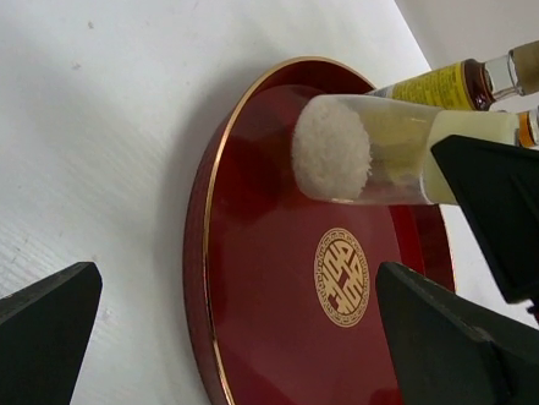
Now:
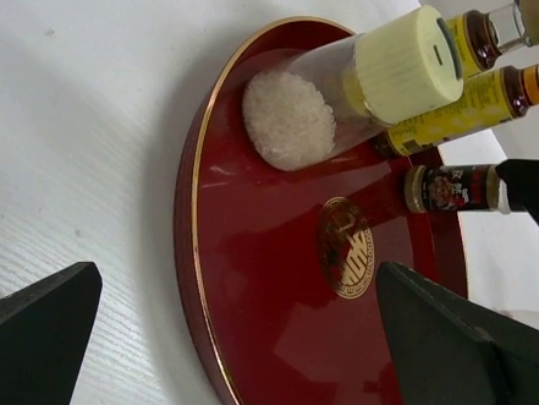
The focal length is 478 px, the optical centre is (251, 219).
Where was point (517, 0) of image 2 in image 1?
[511, 53]
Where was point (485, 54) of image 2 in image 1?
[481, 100]
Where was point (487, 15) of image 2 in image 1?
[483, 64]
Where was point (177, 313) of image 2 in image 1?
[183, 338]
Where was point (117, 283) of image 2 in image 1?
[128, 305]
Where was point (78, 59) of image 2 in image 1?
[101, 92]
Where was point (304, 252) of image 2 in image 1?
[304, 281]
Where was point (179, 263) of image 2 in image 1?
[187, 289]
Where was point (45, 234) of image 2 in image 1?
[64, 258]
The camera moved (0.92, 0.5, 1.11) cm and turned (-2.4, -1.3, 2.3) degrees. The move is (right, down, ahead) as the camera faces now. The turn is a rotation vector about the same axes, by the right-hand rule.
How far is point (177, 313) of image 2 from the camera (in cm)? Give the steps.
In image 1: (183, 338)
Lens distortion: small
With the camera's turn undone = (183, 338) rotated by (2.4, 1.3, -2.3) degrees = (199, 319)
Parallax in x = 199 - 177 = 22 px
Pixels from centre = 199 - 251 = -52 px
Depth = (focal length · move right - pixels from centre · move ahead) / parallax = (478 · 0.92 - (-52) · 1.11) / 22 = (439.76 - (-57.72)) / 22 = 497.48 / 22 = 22.6 cm
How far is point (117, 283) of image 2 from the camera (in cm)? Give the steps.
In image 1: (128, 305)
Lens distortion: small
With the camera's turn undone = (128, 305) rotated by (2.4, 1.3, -2.3) degrees = (143, 289)
Parallax in x = 143 - 117 = 26 px
Pixels from centre = 143 - 251 = -108 px
Depth = (focal length · move right - pixels from centre · move ahead) / parallax = (478 · 0.92 - (-108) · 1.11) / 26 = (439.76 - (-119.88)) / 26 = 559.64 / 26 = 21.5 cm
